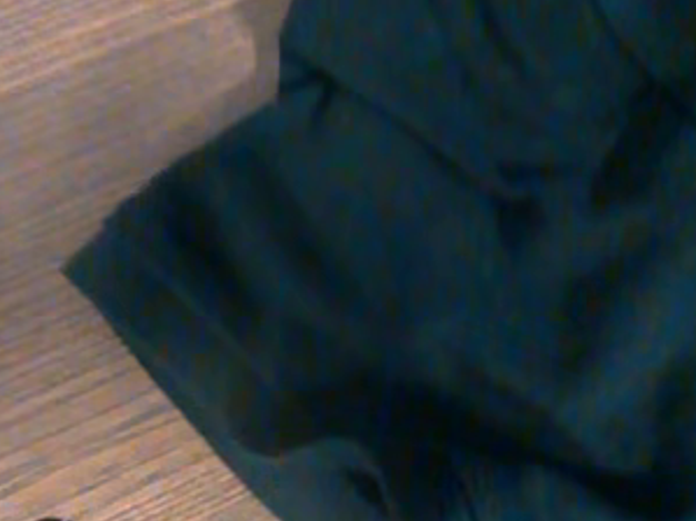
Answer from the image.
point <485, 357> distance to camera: 7.4 inches
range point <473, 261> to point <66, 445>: 4.3 inches
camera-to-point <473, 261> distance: 7.6 inches
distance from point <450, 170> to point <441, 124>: 0.5 inches
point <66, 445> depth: 7.3 inches
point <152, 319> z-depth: 7.4 inches
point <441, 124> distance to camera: 7.7 inches
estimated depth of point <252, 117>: 7.9 inches
